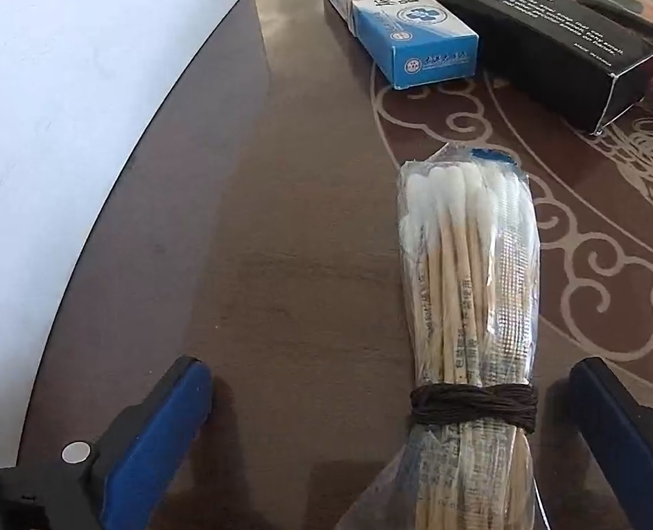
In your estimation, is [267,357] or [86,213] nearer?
[267,357]

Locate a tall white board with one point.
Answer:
(16, 120)

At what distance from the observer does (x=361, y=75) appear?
0.626 ft

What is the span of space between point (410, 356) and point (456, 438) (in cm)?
4.2

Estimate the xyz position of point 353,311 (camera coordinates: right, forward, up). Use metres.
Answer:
(0.008, 0.128, -0.014)

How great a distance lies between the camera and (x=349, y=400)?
0.12 m

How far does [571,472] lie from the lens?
9.3cm

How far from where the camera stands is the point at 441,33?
15.7cm

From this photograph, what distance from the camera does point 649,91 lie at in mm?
170

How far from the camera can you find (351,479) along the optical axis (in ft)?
0.34

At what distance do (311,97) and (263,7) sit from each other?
4.73 inches

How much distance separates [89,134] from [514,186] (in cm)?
15.6

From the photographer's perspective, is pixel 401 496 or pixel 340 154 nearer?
pixel 401 496

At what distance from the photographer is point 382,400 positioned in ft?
0.37

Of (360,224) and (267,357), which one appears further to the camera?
(360,224)

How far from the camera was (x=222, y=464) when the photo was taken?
0.11m

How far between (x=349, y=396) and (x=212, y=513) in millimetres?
53

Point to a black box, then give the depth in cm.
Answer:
[556,51], 14.0 cm

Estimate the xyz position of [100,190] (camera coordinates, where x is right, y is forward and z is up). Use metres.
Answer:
(-0.097, 0.162, 0.030)
